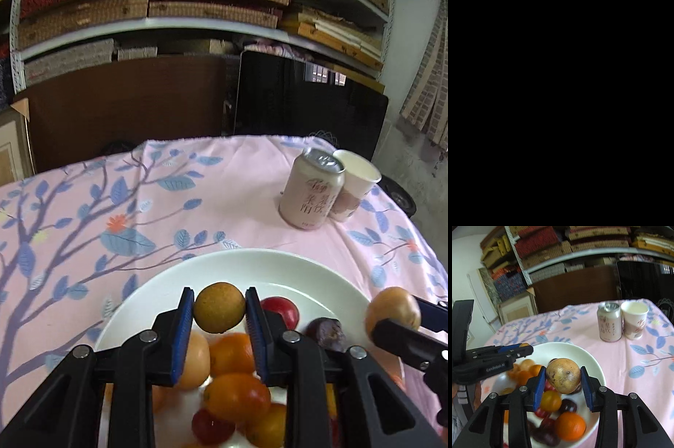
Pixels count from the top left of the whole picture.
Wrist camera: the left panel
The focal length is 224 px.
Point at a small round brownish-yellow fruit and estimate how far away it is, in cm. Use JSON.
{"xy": [219, 307], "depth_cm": 10.9}
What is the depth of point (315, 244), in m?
0.26
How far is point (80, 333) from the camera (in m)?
0.16
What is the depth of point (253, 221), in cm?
27.1
